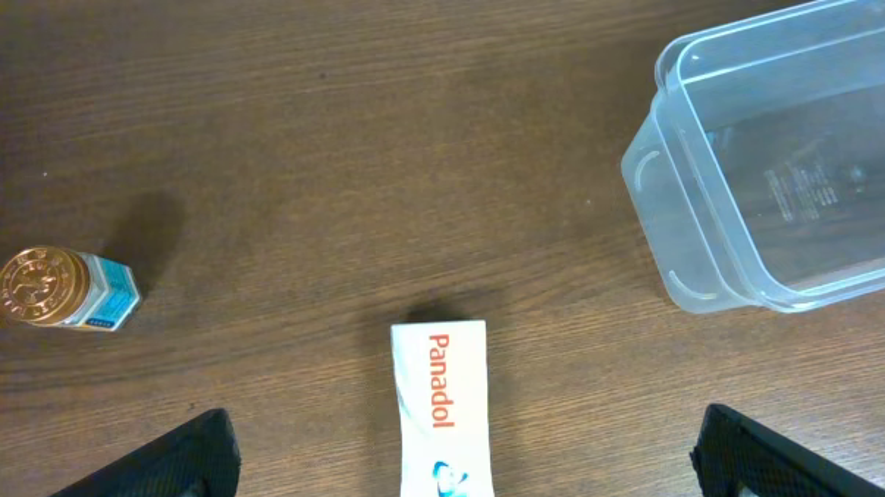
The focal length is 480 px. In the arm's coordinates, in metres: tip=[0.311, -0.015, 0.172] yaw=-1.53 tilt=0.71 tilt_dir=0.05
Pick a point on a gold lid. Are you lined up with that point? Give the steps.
Gold lid: at (44, 277)
Where the gripper would land, going straight down: (469, 408)
Error right in the image: about -0.210 m
Error up in the image: about 0.059 m
Image right, in the arm's axes = (cos(yaw), sin(yaw)) = (cos(-1.53), sin(-1.53)) = (0.041, -0.999)
Image up, in the arm's axes = (-sin(yaw), cos(yaw)) = (0.999, 0.041)
Move = error right * image right + error up * image up = -0.210 * (0.041, -0.999) + 0.059 * (0.999, 0.041) = (0.050, 0.212) m
New position = tip + move = (0.311, -0.015) + (0.050, 0.212) = (0.361, 0.197) m
Length of the move = sqrt(0.050^2 + 0.212^2) = 0.218 m
Lined up (within 0.02 m)? 0.218 >= 0.02, so no
